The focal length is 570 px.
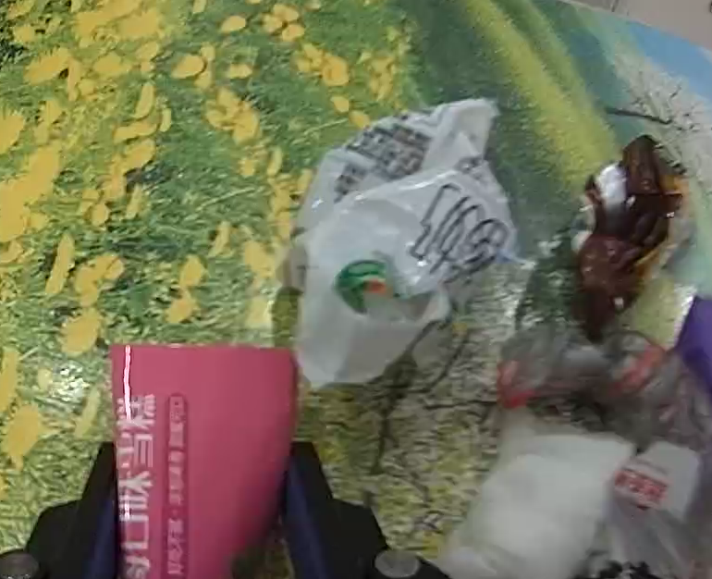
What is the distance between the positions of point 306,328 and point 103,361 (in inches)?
2.67

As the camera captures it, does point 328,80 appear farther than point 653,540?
Yes

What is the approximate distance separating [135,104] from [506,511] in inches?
7.66

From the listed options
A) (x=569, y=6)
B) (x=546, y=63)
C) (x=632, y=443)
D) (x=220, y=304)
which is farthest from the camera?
(x=569, y=6)

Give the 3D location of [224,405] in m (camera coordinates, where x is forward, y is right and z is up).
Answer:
(0.103, -0.024, -0.022)

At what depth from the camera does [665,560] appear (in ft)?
0.37

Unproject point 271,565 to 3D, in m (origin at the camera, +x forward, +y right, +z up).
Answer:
(0.122, -0.017, -0.065)

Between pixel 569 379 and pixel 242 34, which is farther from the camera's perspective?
pixel 242 34

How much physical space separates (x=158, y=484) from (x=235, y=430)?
0.02m

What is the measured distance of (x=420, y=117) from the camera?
162 millimetres

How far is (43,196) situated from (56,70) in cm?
8.4

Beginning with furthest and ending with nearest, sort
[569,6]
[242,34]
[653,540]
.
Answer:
1. [569,6]
2. [242,34]
3. [653,540]

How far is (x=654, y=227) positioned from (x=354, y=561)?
5.46 inches

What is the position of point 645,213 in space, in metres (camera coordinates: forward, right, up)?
(0.168, 0.097, 0.025)

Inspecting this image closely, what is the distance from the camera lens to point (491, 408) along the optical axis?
15.6 cm

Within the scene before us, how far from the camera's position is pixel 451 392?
0.16m

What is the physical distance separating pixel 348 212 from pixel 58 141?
13.2 centimetres

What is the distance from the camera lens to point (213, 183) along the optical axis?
0.19 metres

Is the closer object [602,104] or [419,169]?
[419,169]

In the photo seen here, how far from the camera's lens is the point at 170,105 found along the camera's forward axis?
209 mm

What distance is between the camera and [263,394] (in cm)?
10.9

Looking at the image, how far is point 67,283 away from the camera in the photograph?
0.15m

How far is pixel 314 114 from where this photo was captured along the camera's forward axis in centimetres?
21.7
